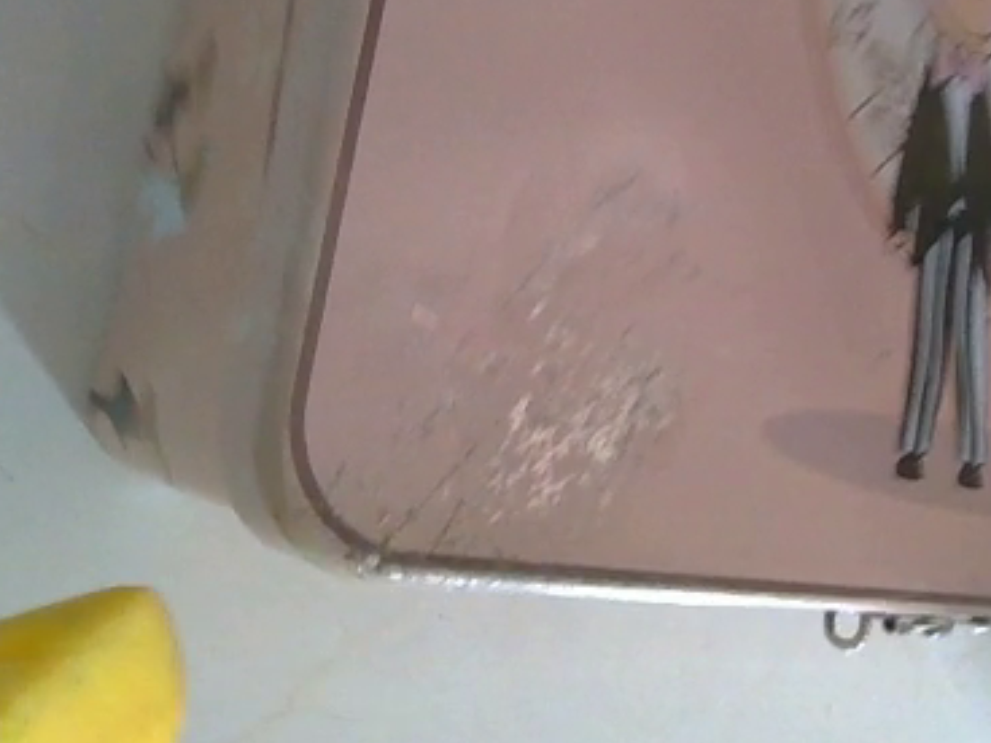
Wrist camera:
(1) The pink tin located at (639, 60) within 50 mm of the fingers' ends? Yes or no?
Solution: no
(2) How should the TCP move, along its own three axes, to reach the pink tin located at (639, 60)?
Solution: right: 5 mm, up: 35 mm, forward: 62 mm
